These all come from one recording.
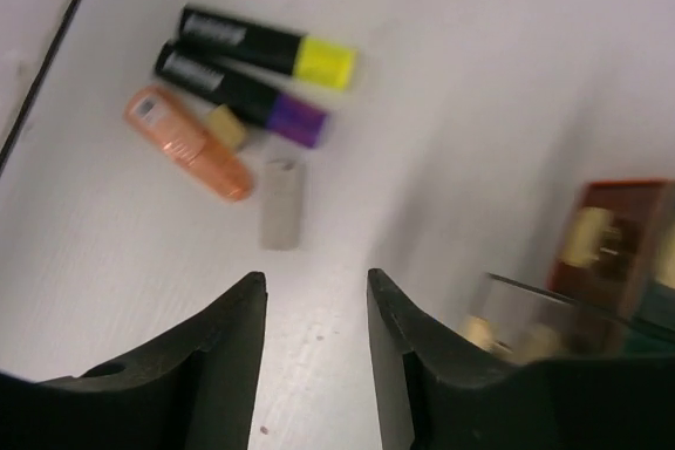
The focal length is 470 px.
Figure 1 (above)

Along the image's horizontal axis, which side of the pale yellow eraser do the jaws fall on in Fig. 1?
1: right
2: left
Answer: 1
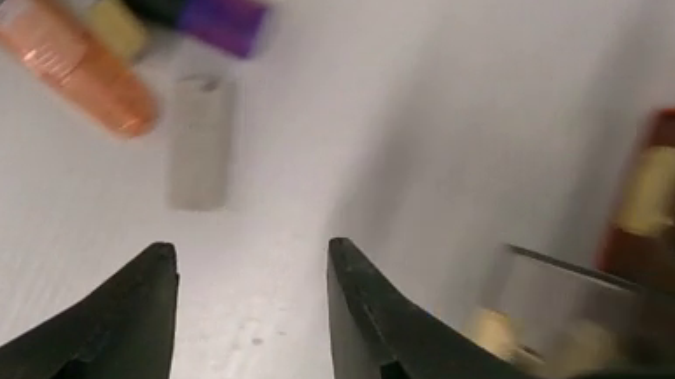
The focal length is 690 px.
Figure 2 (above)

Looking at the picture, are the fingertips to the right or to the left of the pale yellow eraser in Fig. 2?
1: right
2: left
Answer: 1
